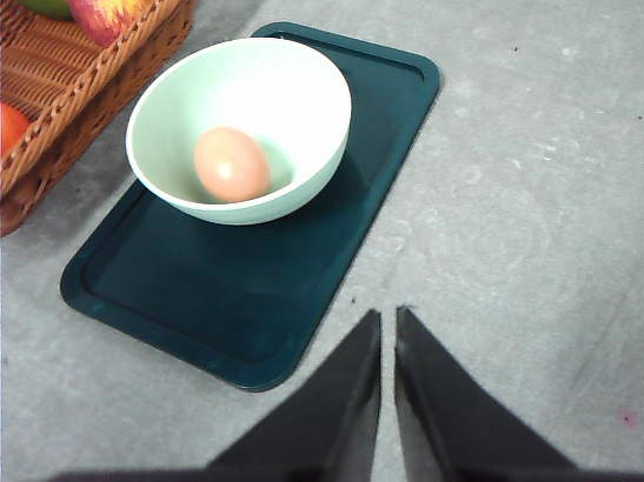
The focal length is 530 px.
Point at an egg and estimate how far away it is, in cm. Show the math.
Location: (231, 163)
Edges: (196, 171), (266, 157)
Size in pixels = sqrt((266 - 196)**2 + (171 - 157)**2) = 71 px
Physical size ~ 4.3 cm
Distance from the camera = focal length * physical size / size in pixels = 530 * 4.3 / 71 = 32.1 cm
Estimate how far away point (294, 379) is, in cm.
29.5
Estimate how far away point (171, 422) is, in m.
0.287
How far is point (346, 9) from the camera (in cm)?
46.2
